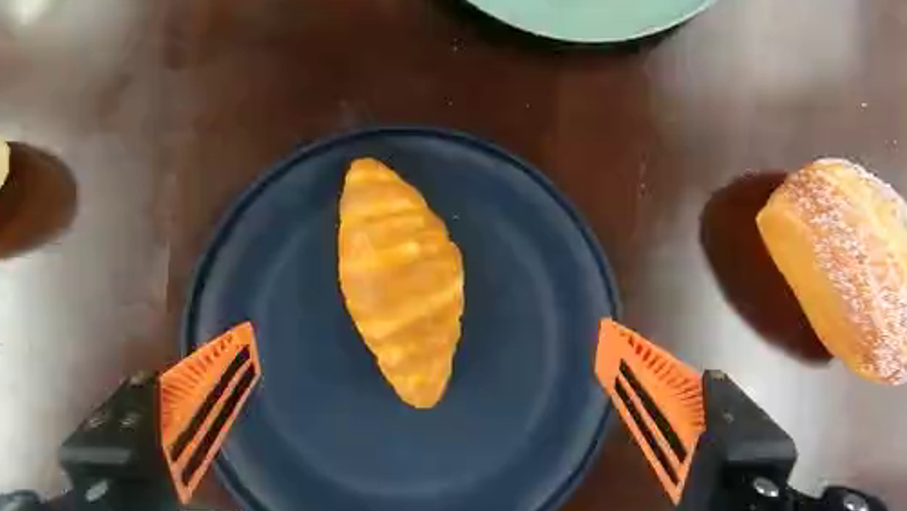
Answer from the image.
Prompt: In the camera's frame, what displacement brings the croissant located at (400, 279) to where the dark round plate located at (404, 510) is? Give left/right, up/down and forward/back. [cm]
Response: 0cm to the right, 14cm down, 3cm forward

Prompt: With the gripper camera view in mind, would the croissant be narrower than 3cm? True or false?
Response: False

